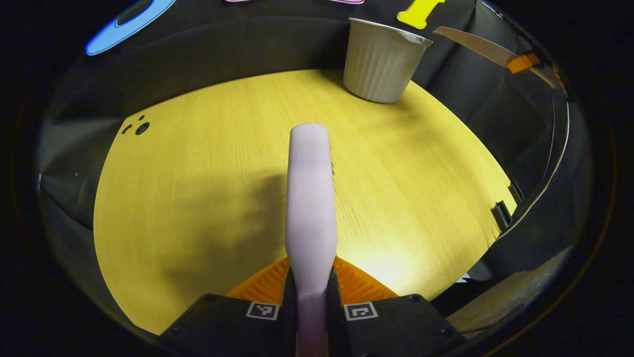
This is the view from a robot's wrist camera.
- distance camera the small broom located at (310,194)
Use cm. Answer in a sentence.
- It's 12.3 cm away.
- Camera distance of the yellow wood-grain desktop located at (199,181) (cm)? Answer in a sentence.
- It's roughly 26.8 cm from the lens.
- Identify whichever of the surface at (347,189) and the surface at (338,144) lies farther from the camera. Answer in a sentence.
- The surface at (338,144) is the farther one.
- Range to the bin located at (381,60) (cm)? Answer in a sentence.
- It's about 32.5 cm away.
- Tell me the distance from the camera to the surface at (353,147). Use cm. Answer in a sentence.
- I'd estimate 34.3 cm.
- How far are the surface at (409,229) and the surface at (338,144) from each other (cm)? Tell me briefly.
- Approximately 21.4 cm.
